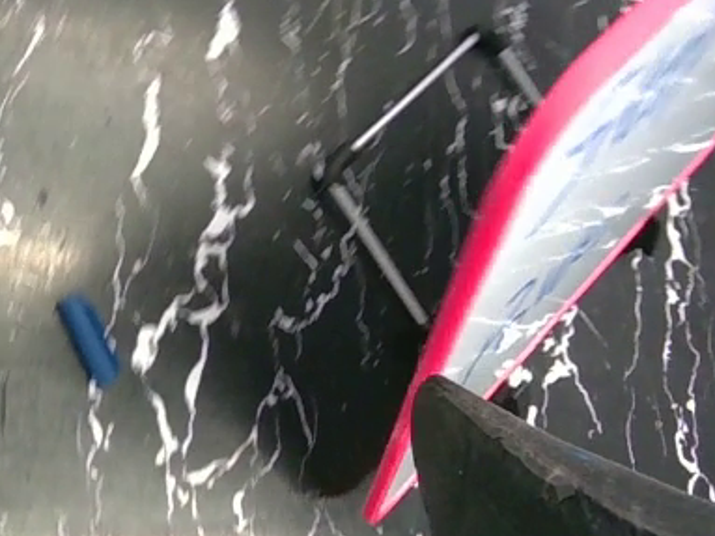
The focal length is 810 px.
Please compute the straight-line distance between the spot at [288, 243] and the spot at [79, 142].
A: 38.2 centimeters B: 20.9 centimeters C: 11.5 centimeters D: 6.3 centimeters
C: 11.5 centimeters
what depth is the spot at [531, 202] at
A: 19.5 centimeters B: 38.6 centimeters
A: 19.5 centimeters
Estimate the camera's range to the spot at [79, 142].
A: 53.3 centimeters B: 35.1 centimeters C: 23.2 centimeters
B: 35.1 centimeters
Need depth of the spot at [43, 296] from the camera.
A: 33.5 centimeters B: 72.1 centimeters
A: 33.5 centimeters
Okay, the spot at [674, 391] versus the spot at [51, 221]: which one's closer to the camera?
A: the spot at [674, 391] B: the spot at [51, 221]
B: the spot at [51, 221]
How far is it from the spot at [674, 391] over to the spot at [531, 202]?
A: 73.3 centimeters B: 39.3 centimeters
B: 39.3 centimeters
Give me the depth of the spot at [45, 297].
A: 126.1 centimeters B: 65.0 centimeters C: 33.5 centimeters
C: 33.5 centimeters
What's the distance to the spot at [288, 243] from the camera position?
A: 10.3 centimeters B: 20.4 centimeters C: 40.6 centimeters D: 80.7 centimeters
C: 40.6 centimeters
